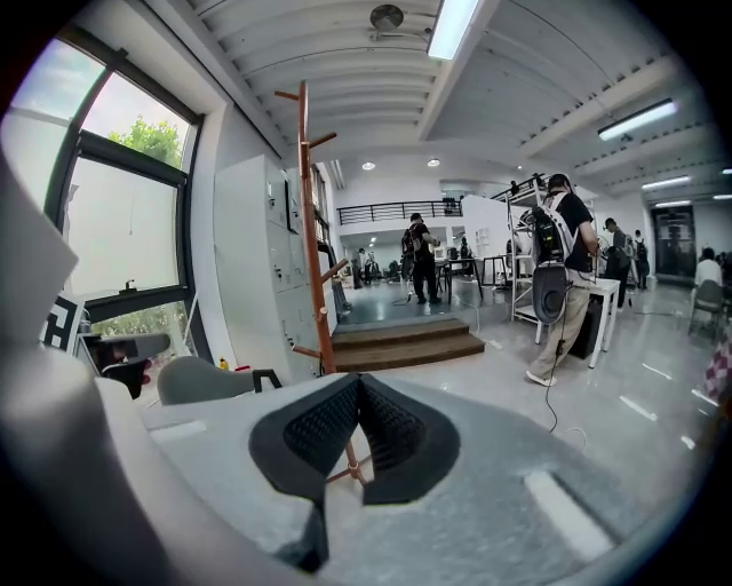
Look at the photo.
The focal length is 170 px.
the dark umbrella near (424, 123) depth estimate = dark umbrella not visible
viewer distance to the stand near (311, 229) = 0.42 m
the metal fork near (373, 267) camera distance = no metal fork in this image
